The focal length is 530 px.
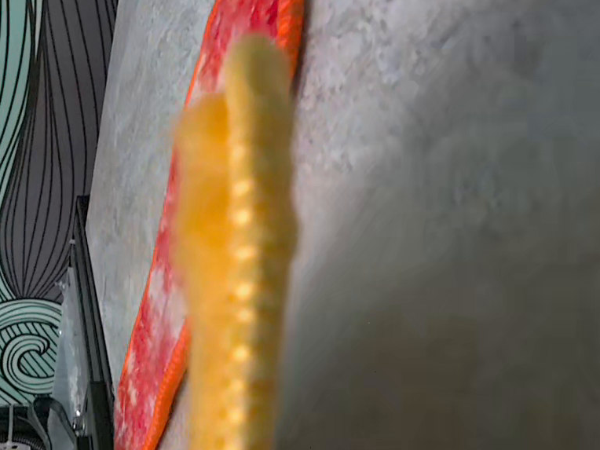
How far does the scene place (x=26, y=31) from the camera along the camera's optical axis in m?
0.421

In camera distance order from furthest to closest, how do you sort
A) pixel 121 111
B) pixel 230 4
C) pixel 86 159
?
pixel 86 159 > pixel 121 111 > pixel 230 4

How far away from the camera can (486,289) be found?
8.0cm

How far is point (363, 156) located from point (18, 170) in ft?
1.500

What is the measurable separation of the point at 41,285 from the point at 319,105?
508 millimetres

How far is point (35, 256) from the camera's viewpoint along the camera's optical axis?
0.517m

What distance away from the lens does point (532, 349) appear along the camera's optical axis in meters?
0.073

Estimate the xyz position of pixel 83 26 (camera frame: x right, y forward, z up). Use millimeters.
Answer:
(-183, 437, 155)

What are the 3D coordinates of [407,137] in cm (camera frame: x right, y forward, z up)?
(1.7, 9.6, 1.3)

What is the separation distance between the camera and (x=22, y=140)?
45.9 centimetres

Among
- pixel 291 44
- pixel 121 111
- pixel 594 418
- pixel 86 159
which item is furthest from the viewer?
pixel 86 159

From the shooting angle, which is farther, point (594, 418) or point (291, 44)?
point (291, 44)

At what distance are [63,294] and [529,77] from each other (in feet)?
1.751

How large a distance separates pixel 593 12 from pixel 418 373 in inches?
2.00

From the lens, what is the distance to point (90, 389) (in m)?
0.302

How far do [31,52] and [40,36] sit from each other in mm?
15

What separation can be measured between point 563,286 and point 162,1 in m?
0.244

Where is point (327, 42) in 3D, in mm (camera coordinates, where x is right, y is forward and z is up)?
(5, 123, 37)

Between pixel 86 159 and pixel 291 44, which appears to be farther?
pixel 86 159

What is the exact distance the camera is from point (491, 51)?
8.3cm

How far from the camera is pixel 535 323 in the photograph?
73 millimetres

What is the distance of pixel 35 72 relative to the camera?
438mm

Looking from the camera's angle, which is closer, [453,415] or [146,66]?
[453,415]
